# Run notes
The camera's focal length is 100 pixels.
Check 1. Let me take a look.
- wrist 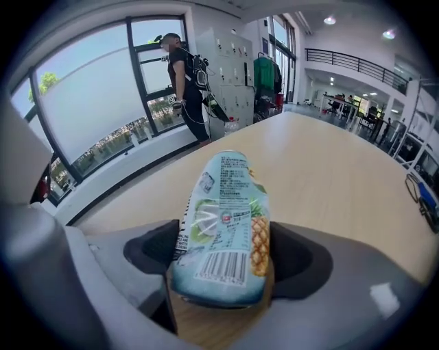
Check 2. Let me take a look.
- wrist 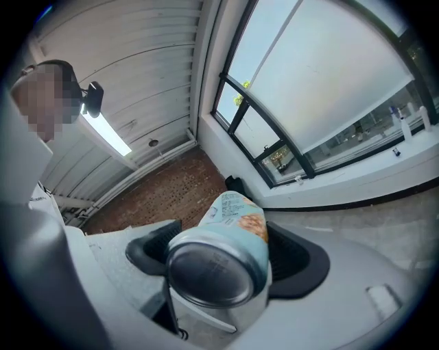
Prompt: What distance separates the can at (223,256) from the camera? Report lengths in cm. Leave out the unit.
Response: 6.8

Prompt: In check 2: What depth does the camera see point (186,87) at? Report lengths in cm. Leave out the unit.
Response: 149.9

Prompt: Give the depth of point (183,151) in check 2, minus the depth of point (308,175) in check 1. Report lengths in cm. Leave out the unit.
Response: 271.7

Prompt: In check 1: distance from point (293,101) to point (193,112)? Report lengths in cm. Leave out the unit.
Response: 546.7

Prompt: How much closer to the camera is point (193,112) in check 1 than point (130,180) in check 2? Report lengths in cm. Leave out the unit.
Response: 102.4

